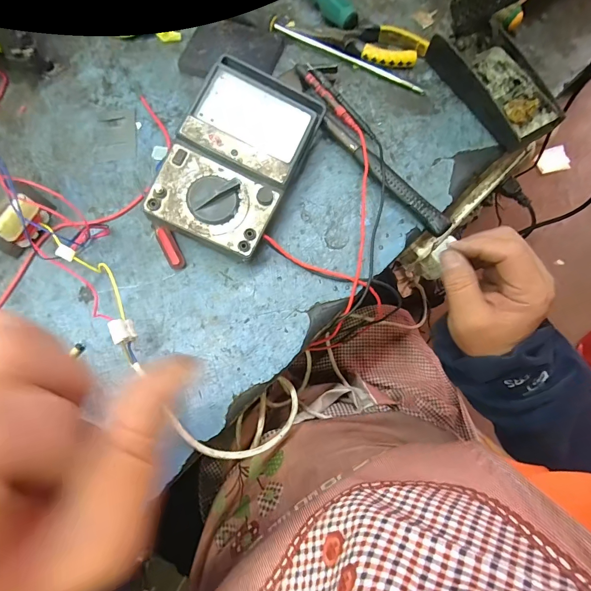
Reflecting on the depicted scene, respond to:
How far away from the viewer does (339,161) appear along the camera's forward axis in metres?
0.393

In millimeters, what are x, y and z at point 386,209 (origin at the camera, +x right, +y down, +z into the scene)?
(97, -92, 376)

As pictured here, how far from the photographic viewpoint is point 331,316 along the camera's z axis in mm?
352

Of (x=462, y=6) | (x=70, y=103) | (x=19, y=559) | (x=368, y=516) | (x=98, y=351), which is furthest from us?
(x=70, y=103)

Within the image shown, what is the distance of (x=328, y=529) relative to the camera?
20.9 centimetres

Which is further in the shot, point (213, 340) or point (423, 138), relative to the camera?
point (423, 138)

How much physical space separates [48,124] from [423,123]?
0.431m

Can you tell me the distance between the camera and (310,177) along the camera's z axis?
386mm

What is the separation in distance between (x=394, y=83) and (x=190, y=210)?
0.294 m

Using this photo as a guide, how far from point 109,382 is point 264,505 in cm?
18.2

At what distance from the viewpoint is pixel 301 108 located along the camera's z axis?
1.145 ft

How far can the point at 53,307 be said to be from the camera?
0.349 meters

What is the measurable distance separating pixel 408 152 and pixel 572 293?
4.351ft

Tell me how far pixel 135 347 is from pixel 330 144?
0.300m

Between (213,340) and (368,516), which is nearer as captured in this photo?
(368,516)

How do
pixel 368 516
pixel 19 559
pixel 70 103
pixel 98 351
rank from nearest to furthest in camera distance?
pixel 19 559
pixel 368 516
pixel 98 351
pixel 70 103

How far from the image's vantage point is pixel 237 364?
1.089 feet

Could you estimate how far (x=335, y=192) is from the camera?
38.2cm

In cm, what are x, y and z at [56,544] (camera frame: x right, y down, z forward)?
(-6.7, 6.9, 9.8)

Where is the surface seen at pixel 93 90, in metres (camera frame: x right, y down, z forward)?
(-0.238, -0.241, 0.416)

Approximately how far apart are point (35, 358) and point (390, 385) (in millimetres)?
525

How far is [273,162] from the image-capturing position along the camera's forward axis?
0.334 m
